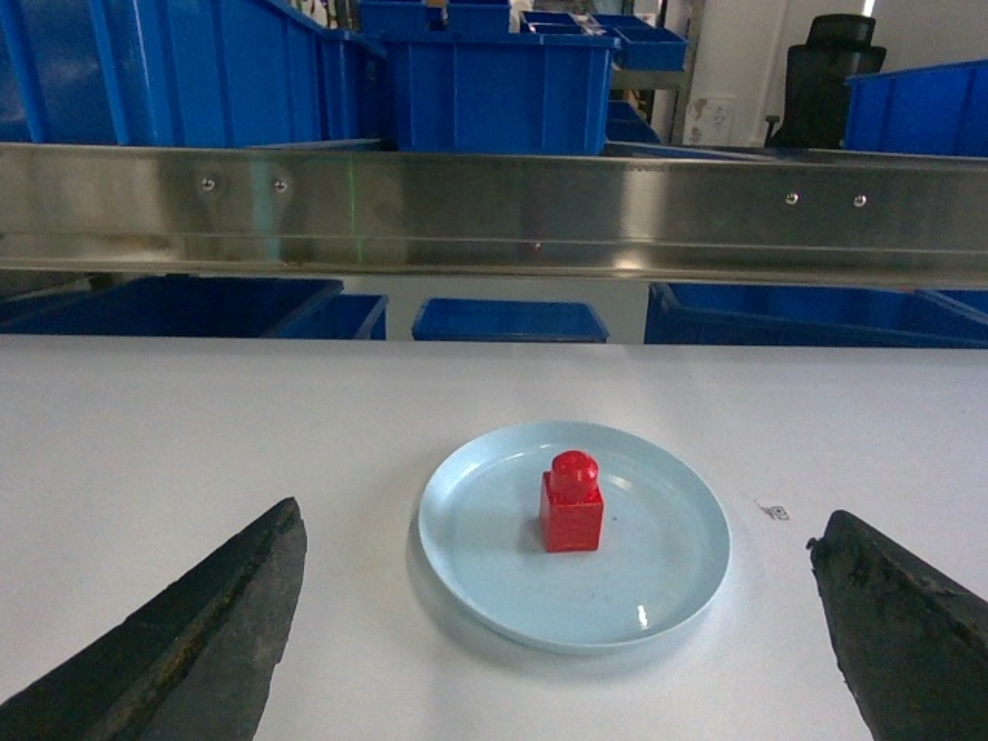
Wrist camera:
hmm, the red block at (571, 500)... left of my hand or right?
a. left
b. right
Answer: b. right
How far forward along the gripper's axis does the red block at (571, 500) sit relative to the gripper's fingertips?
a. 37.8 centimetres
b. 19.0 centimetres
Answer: b. 19.0 centimetres
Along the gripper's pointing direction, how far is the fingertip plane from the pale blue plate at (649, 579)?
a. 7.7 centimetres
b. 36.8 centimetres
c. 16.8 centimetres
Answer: c. 16.8 centimetres
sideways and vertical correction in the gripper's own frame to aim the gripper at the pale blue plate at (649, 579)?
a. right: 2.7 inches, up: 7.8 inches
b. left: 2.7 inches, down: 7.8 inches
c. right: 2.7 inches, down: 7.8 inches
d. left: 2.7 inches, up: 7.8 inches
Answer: c. right: 2.7 inches, down: 7.8 inches
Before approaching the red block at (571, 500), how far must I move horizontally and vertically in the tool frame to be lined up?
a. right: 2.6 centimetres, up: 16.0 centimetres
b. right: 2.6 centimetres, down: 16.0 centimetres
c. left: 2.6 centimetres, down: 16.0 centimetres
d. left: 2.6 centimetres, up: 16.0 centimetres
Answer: b. right: 2.6 centimetres, down: 16.0 centimetres
